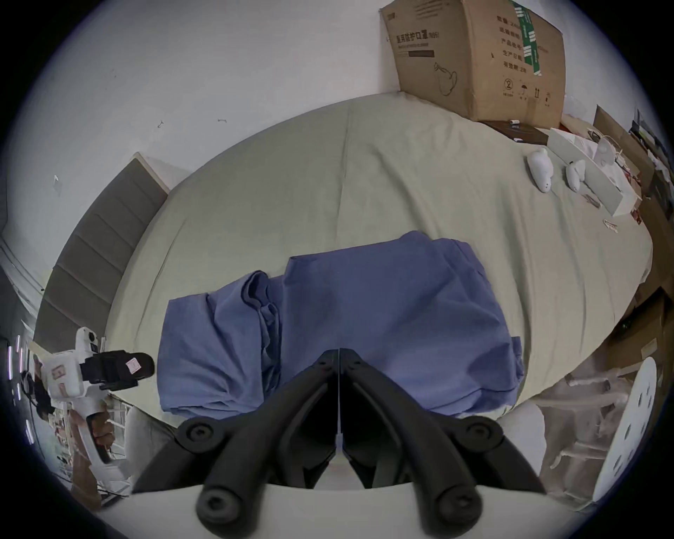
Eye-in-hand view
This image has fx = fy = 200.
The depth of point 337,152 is 0.401 metres.
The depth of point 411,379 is 0.156 metres.
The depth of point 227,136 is 0.815 metres.
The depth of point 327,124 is 0.554 metres.
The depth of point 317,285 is 0.222 metres.
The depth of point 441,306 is 0.182 metres.
